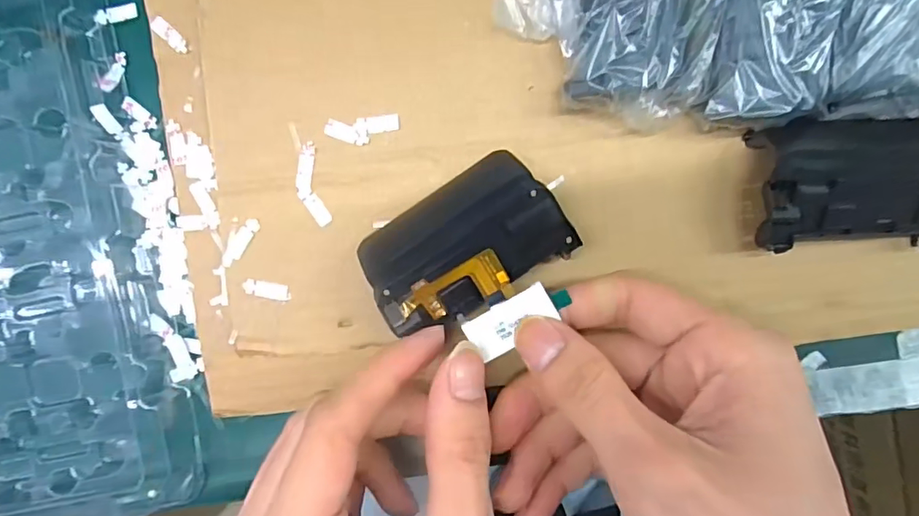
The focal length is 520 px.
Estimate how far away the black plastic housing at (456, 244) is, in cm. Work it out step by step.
Edges: (378, 310), (552, 192)
Actual size: about 7.7 cm
Size in the image = sqrt((552 - 378)^2 + (310 - 192)^2) = 210 px
Depth = focal length * actual size / size in the image = 520 * 7.7 / 210 = 19.1 cm
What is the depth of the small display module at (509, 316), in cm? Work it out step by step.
Edges: (473, 345), (567, 291)
Actual size: about 3.7 cm
Size in the image = sqrt((567 - 473)^2 + (345 - 291)^2) = 108 px
Depth = focal length * actual size / size in the image = 520 * 3.7 / 108 = 17.8 cm
